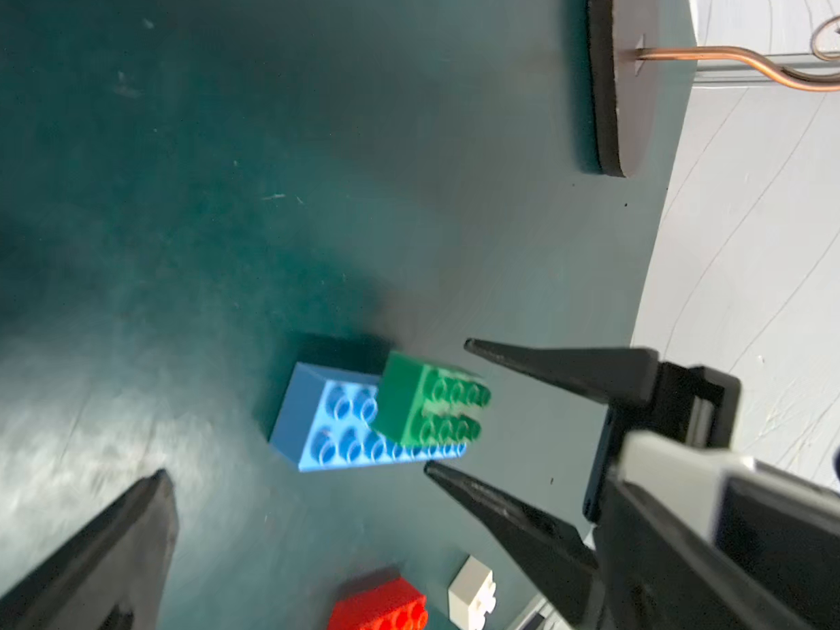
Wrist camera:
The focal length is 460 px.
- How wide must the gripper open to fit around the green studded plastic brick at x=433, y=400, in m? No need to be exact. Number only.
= 0.03
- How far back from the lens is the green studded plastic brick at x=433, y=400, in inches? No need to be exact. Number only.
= 7
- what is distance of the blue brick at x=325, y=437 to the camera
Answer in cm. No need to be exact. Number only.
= 17
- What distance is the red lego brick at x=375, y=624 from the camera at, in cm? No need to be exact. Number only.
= 23
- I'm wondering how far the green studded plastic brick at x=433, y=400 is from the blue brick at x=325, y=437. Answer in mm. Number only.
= 46
